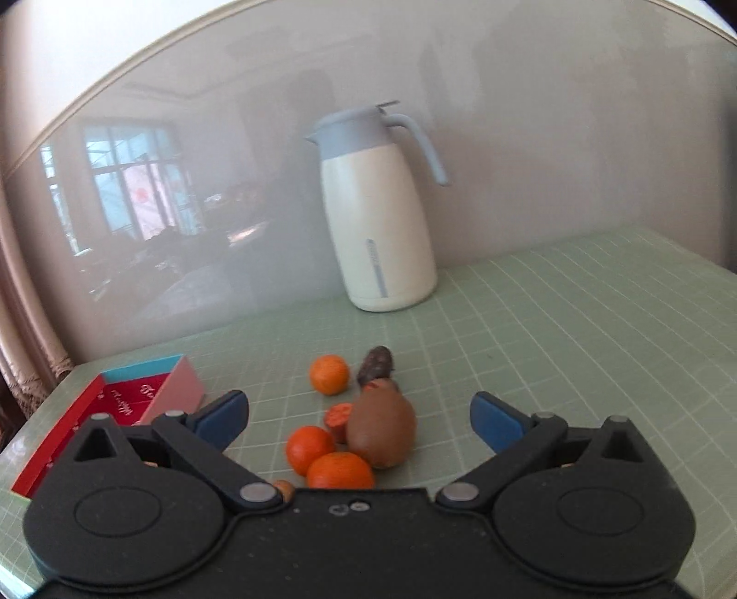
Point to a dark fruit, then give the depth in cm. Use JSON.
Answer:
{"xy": [375, 362], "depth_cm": 30.6}

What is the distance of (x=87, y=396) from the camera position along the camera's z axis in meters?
0.337

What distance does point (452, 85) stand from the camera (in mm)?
436

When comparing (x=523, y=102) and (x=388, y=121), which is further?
(x=523, y=102)

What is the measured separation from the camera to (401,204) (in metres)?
0.405

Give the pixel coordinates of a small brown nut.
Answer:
[283, 489]

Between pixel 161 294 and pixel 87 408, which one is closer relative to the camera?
pixel 87 408

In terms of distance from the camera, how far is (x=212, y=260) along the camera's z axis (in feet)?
1.842

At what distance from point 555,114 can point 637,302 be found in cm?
35.3

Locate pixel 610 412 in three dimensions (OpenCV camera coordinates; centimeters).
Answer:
(19.1, 7.6, 20.3)

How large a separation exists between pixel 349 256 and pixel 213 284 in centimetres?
29.0

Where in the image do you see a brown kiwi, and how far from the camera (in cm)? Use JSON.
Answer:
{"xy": [382, 426], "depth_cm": 22.2}

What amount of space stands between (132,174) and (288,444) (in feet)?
1.874

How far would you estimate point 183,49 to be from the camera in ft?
1.312

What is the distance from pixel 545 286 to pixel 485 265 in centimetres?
12.2

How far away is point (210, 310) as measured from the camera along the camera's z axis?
601mm

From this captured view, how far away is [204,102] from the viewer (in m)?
0.447

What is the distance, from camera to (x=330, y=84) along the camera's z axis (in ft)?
1.447

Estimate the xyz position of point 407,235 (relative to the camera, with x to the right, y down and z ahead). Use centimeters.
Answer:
(5.9, -9.7, 41.9)

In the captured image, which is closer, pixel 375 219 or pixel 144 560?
pixel 144 560

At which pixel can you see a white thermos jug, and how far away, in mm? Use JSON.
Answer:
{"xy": [378, 221], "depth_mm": 406}
